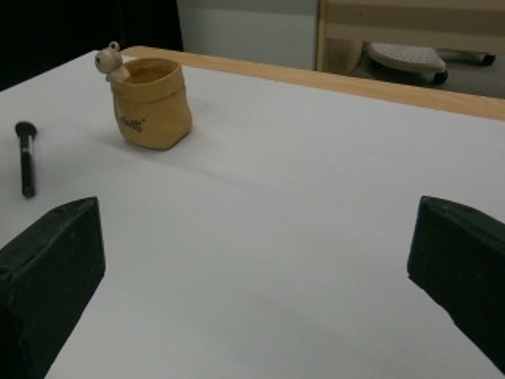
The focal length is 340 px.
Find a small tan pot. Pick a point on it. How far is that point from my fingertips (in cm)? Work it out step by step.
Where the fingertips would meet: pixel (252, 209), depth ≈ 11.2 cm
Small tan pot: pixel (152, 112), depth ≈ 34.3 cm
Forward = object depth - fingertip depth = 34.3 - 11.2 = 23.1 cm
Right of the fingertips ≈ -8.1 cm
Down from the fingertips ≈ -8.2 cm
Straight-line distance = sqrt(forward^2 + right^2 + down^2) = sqrt(23.1^2 + (-8.1)^2 + (-8.2)^2) = 25.8 cm
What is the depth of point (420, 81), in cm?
170.8
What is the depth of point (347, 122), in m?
0.375
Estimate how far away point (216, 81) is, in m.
0.497
